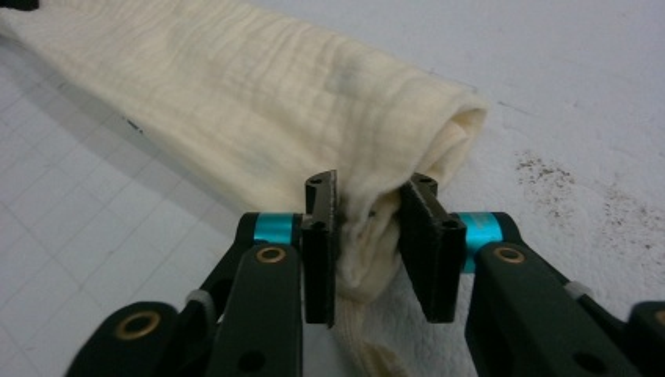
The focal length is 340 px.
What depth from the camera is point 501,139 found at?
0.403ft

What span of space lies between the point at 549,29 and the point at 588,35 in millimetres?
15

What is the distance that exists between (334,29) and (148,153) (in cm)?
10.3

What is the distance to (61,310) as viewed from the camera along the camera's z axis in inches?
4.49

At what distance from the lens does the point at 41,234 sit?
0.130 metres

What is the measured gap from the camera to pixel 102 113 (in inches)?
6.29

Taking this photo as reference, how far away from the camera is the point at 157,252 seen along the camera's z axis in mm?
120

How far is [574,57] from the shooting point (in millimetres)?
137

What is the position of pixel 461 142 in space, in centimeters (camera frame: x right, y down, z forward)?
(4.1, -1.5, 10.8)

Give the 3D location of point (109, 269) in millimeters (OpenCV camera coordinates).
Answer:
(-78, 29, 119)

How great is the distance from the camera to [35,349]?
10.9cm

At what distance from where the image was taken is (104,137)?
15.2 centimetres

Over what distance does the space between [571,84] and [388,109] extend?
8.8 cm

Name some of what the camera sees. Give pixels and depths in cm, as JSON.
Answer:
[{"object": "cloth", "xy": [259, 87], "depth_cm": 11.9}]

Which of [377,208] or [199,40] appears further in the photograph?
[199,40]

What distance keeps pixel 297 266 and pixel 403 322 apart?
5.0cm

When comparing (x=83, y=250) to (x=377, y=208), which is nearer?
(x=377, y=208)

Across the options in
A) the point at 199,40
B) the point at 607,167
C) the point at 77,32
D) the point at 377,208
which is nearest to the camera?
the point at 377,208
